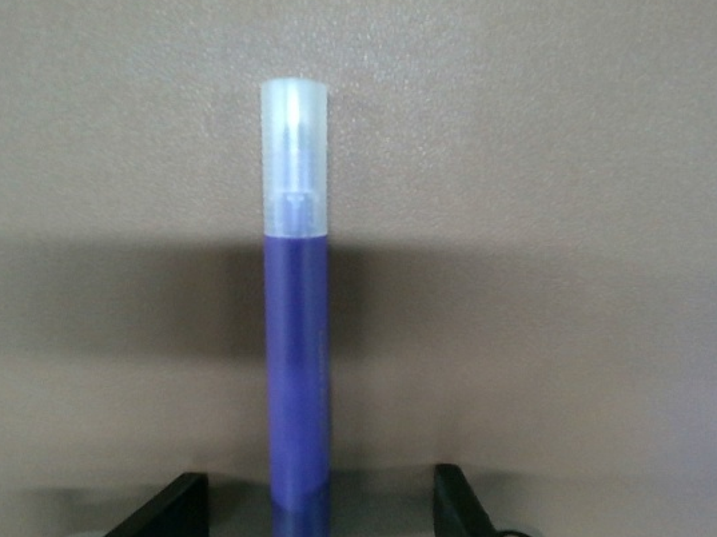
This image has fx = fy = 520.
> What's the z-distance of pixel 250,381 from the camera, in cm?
13.6
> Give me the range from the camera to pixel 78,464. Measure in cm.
13.5
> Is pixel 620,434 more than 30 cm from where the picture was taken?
no
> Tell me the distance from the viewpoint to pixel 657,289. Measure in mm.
141
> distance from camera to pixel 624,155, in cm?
13.5
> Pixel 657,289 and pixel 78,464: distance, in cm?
16.4
